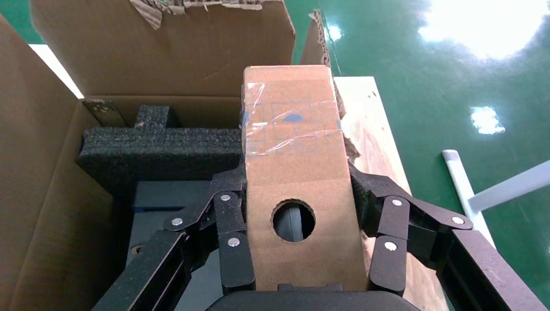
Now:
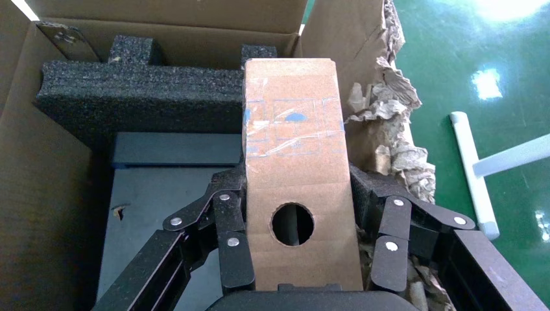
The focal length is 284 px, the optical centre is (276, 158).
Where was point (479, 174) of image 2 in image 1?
[476, 209]
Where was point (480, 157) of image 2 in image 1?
[476, 192]
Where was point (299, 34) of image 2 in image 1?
hidden
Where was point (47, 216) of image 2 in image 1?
[78, 254]
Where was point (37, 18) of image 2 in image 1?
[82, 96]
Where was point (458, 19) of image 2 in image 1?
[440, 66]
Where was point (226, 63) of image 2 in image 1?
[227, 125]
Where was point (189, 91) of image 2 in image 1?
[197, 146]
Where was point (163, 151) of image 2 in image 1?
[175, 196]
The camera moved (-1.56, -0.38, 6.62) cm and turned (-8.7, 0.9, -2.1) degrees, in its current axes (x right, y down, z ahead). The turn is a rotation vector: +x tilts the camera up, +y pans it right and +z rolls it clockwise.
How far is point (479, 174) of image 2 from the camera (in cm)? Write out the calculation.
In image 1: (476, 209)
Lens distortion: small
Without the rotation = (476, 209) rotated by (8.7, -0.9, 2.1) degrees = (465, 172)
Parallax in x = 465 - 479 = -14 px
Pixels from centre = 465 - 276 = 189 px
Depth = (focal length * move right - pixels from centre * move ahead) / parallax = (284 * (-1.56) - 189 * 6.62) / (-14) = (-443.04 - 1251.18) / (-14) = -1694.22 / (-14) = 121.0 cm
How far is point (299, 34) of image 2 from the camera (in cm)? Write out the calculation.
In image 1: hidden, so can't triangulate
Estimated depth ≈ 33.5 cm
